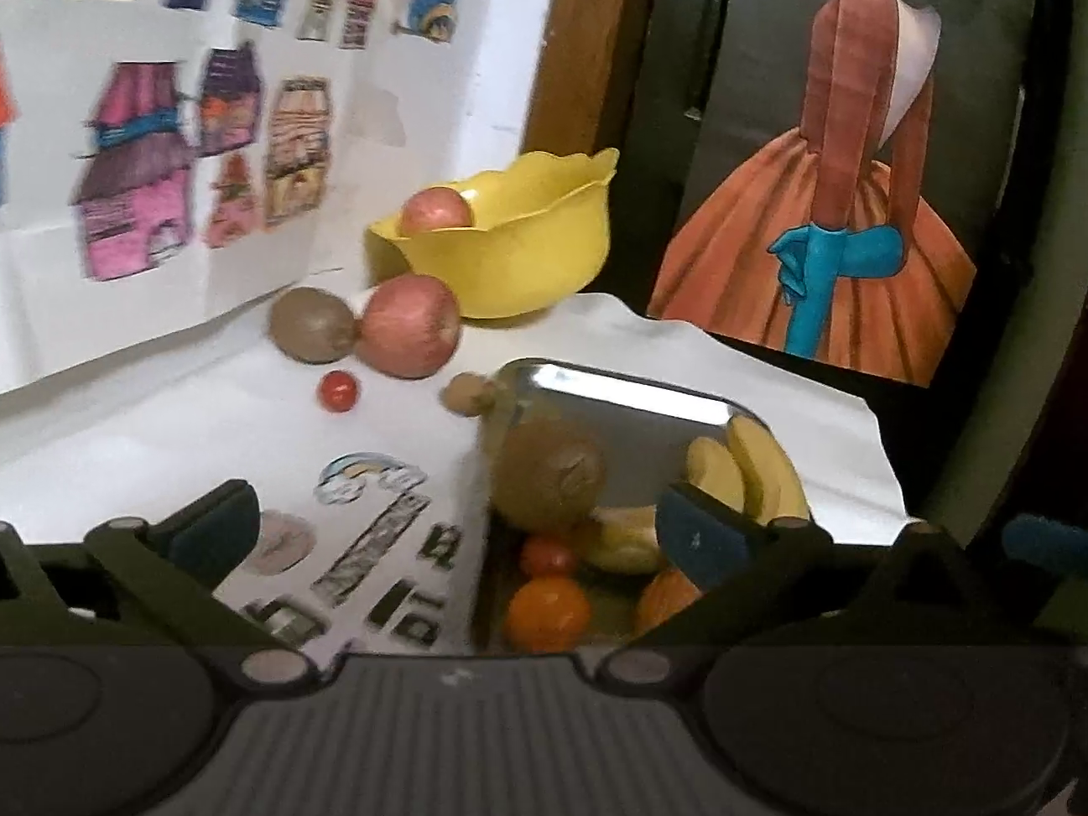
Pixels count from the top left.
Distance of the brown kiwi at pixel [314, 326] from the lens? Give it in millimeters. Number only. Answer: 402
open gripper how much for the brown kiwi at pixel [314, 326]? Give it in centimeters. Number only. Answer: 6.3
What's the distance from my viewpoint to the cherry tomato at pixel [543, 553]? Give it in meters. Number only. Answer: 0.260
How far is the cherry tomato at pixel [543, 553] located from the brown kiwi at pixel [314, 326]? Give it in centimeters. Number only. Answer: 21.8
